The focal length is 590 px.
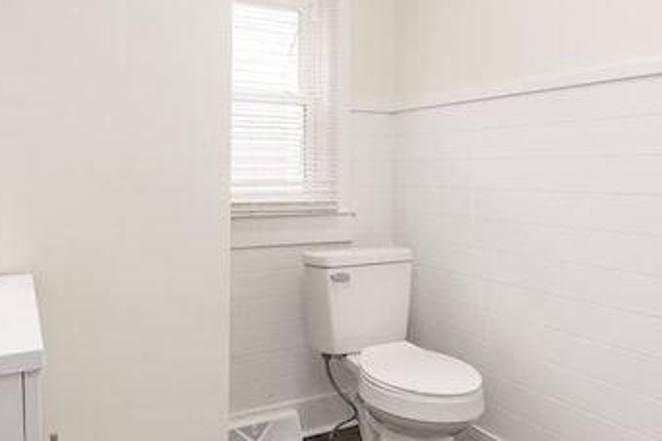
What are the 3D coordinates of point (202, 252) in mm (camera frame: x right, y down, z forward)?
(-312, 75, 1480)

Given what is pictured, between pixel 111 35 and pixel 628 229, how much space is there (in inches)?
57.3

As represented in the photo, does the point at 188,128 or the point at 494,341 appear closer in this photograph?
the point at 188,128

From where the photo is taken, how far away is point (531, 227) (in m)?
1.96

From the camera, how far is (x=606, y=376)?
1724 mm

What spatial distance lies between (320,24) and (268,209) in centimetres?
85

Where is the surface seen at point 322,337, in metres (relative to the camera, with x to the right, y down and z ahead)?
(-0.02, 0.44, 2.28)

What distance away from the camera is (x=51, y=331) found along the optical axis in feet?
4.45

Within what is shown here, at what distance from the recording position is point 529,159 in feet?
6.41

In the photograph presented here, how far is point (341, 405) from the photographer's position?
2.61m

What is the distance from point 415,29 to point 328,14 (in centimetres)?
39

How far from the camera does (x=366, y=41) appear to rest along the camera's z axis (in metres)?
2.56

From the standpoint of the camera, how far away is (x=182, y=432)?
4.89ft

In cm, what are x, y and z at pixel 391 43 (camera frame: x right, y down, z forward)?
(28, -81, 262)

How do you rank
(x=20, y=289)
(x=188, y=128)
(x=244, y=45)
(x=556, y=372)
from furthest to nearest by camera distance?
(x=244, y=45) > (x=556, y=372) > (x=188, y=128) > (x=20, y=289)

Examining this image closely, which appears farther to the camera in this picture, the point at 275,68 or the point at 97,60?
the point at 275,68

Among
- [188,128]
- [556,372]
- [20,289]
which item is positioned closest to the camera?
[20,289]

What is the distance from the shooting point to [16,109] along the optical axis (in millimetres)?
1292

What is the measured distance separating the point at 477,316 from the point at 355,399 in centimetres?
68

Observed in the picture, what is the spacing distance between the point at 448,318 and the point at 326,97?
3.49 feet

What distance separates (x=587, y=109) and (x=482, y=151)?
476 millimetres

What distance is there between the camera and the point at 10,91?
1284 millimetres

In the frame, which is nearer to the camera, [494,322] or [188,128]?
[188,128]
